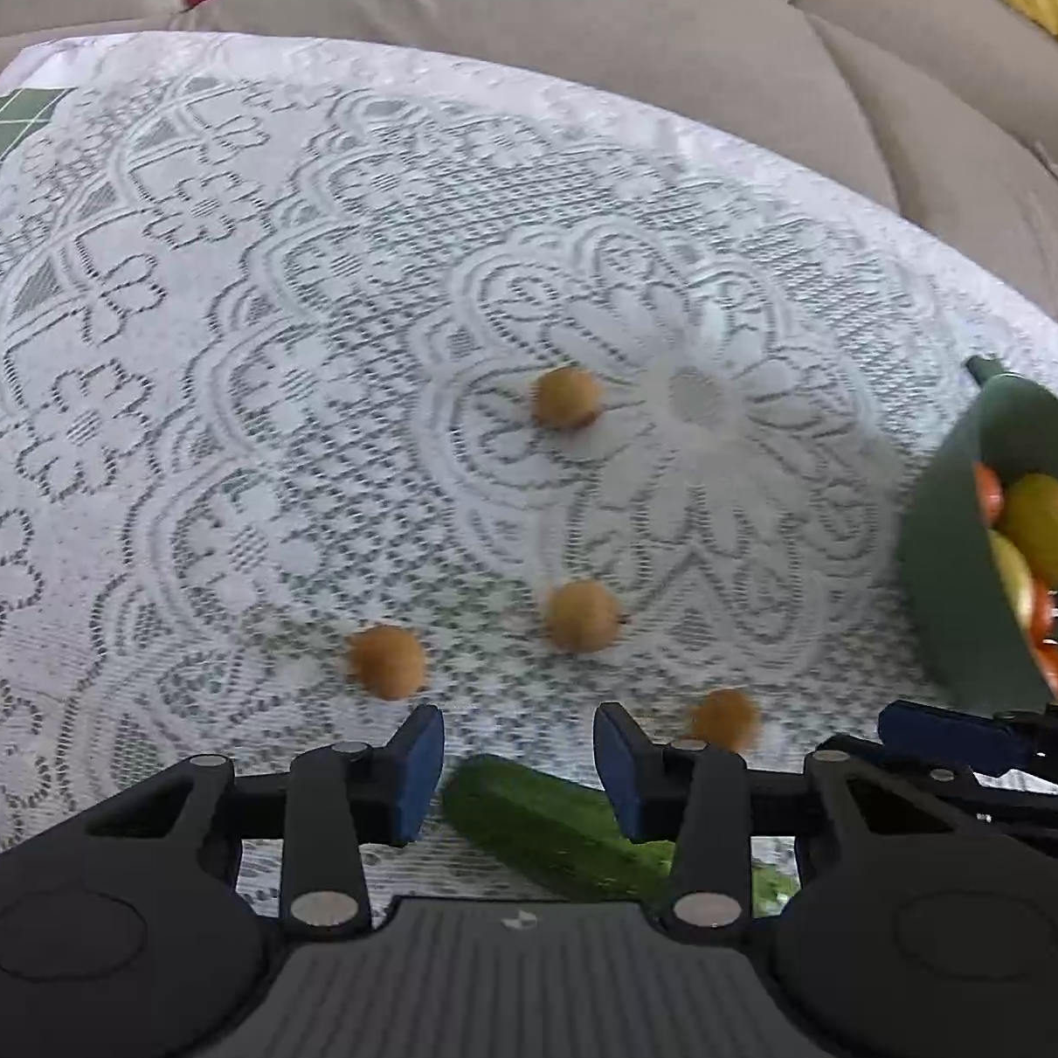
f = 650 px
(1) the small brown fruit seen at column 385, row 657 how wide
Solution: 2.5 centimetres
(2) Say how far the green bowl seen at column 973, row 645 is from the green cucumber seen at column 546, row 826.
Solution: 19.5 centimetres
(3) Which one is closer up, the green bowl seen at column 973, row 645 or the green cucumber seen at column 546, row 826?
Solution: The green cucumber
